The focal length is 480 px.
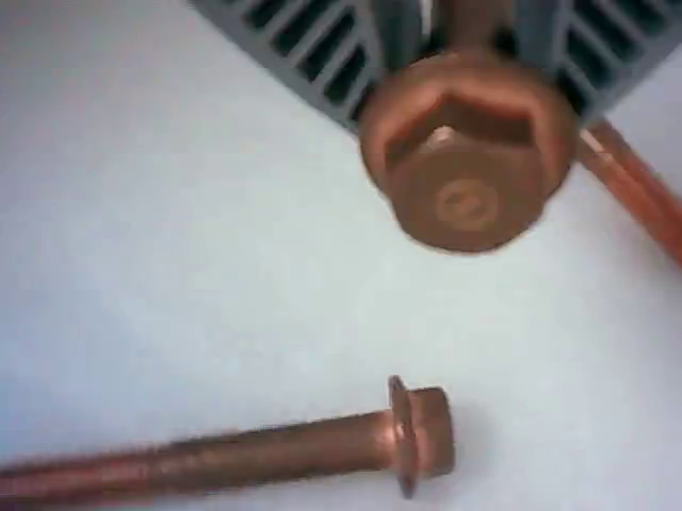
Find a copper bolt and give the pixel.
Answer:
(464, 159)

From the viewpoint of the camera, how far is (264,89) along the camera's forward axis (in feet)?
0.59
